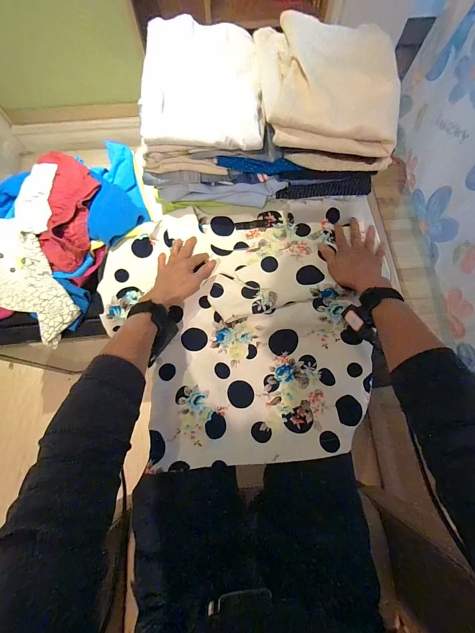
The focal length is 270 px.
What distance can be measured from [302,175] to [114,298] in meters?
0.446

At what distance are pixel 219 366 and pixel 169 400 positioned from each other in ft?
0.372

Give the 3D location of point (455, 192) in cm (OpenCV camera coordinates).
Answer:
(75.3, -43.0, 93.3)

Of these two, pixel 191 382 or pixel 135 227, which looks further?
pixel 135 227

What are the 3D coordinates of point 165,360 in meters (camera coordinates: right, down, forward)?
(-0.144, 0.088, 0.542)

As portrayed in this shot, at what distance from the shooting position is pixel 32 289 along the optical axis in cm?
61.8

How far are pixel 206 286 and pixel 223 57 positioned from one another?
0.410m

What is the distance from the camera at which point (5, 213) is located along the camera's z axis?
735mm

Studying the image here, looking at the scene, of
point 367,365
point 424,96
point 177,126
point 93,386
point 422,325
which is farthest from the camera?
point 424,96

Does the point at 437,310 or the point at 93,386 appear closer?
the point at 93,386

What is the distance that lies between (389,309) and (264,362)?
0.807ft

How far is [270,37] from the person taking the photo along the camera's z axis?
1.610 feet

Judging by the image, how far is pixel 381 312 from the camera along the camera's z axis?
428 mm

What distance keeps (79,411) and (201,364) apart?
25.8cm

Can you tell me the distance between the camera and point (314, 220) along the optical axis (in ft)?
1.930

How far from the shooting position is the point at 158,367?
53.3 cm

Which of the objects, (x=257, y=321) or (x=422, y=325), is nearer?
(x=422, y=325)

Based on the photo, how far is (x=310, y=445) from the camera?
0.465 meters

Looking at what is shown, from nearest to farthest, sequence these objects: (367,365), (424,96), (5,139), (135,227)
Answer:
(367,365) < (135,227) < (424,96) < (5,139)

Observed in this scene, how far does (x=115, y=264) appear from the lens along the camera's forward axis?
0.564 meters

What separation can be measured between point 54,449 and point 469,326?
3.775 feet

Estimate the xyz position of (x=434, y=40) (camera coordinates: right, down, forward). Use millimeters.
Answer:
(666, -935, 913)

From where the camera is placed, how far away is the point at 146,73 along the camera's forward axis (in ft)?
1.552
